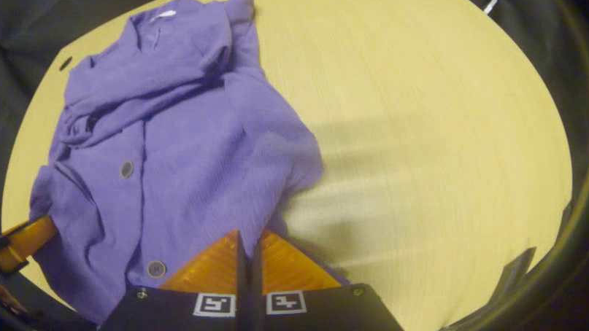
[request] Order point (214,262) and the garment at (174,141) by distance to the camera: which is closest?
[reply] Point (214,262) is nearer.
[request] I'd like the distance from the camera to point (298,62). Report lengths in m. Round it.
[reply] 0.25 m, roughly.
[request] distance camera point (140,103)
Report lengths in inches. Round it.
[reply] Point (140,103) sits about 9 in away.
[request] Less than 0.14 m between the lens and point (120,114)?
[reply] No
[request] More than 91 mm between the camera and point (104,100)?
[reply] Yes
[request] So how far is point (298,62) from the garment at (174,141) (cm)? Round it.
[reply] 17 cm or so.
